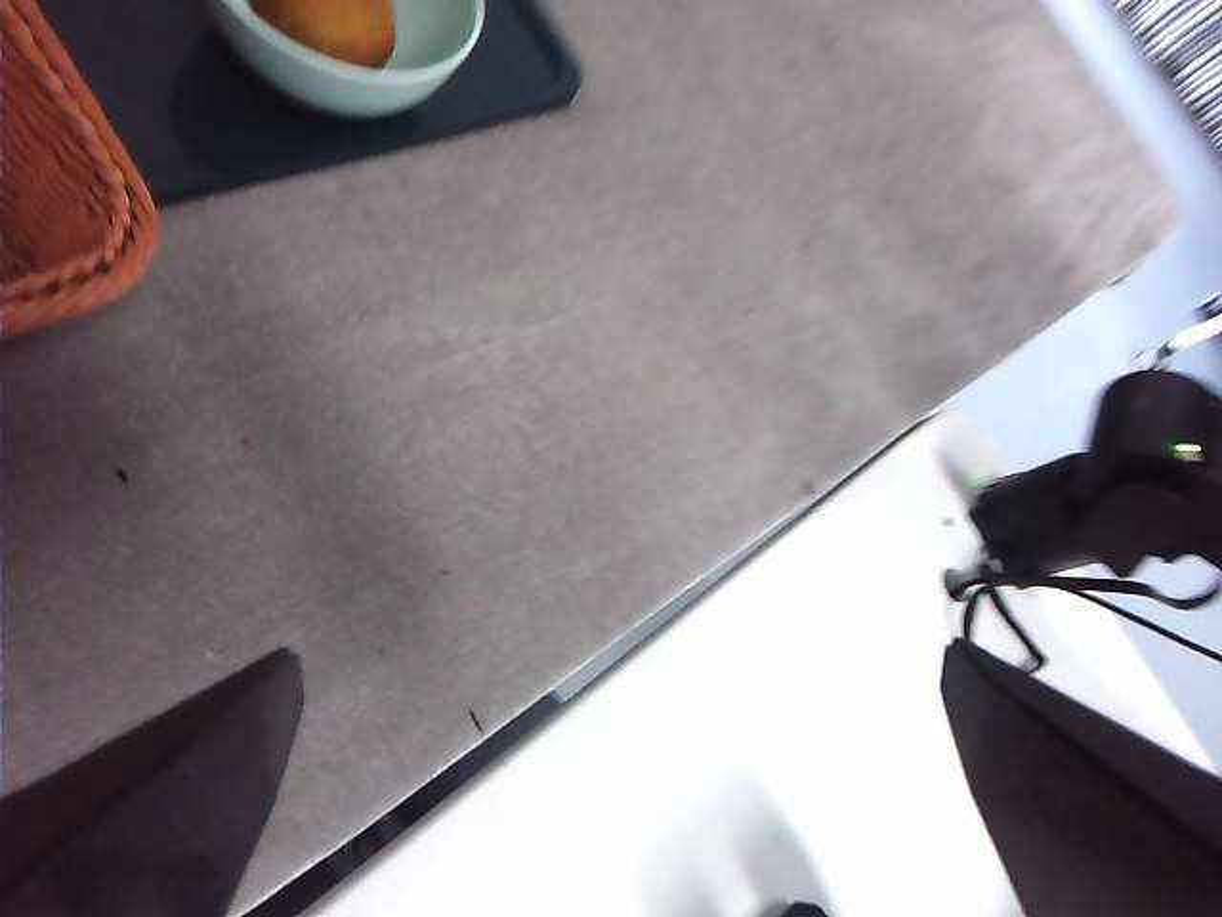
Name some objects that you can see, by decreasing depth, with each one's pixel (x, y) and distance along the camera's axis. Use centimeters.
- light green bowl: [432, 37], 41.3 cm
- black tray: [193, 121], 37.2 cm
- orange woven basket: [79, 228], 29.3 cm

